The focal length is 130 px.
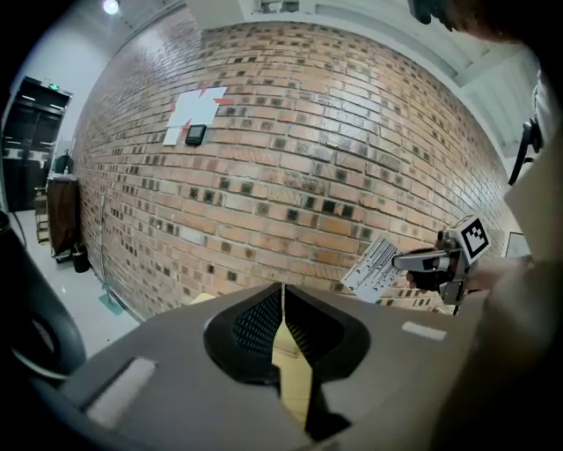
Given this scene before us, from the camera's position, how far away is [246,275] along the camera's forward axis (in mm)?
510

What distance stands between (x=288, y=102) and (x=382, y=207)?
0.557 meters

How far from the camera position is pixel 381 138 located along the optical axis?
41.5 centimetres

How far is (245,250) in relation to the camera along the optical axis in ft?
1.633

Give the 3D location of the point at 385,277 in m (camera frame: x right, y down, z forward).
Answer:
(0.214, 0.116, 0.223)

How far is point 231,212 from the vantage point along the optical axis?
48.4cm

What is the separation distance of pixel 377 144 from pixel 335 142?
0.185m

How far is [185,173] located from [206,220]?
0.767ft

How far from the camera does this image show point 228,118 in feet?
1.449

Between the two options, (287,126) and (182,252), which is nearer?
(287,126)

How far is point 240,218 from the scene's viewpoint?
485 millimetres

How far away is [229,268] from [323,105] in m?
0.766

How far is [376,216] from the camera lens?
17.84 inches

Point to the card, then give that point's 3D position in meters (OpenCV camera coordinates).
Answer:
(374,267), at (0.189, 0.093, 0.235)

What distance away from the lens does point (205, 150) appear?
462mm

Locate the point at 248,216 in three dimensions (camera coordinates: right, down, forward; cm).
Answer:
(-12.6, -2.2, 48.2)

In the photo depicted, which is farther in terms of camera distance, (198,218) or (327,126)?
(198,218)
